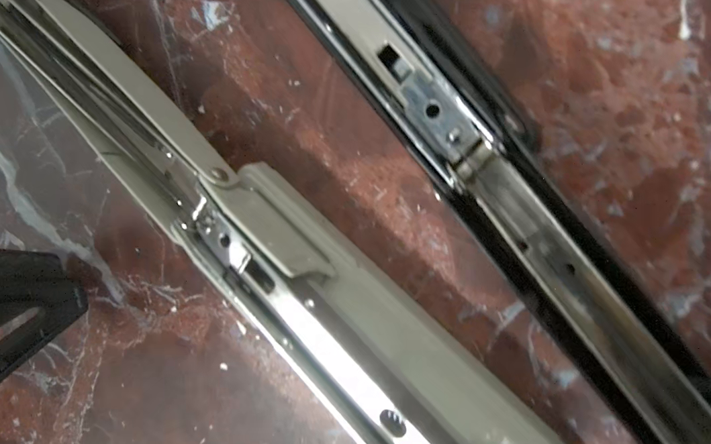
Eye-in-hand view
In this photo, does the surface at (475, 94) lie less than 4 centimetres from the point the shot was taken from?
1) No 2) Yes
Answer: 1
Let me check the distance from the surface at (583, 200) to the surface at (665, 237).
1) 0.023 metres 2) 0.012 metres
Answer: 1
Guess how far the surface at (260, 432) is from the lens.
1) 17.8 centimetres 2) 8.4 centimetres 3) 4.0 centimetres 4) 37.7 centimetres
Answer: 1
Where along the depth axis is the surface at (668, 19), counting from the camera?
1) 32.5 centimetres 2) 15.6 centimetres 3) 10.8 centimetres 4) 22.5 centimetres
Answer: 3
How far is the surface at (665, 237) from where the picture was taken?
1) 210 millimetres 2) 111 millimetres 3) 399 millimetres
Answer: 2
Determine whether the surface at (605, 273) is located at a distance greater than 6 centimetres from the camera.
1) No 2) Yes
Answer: 2
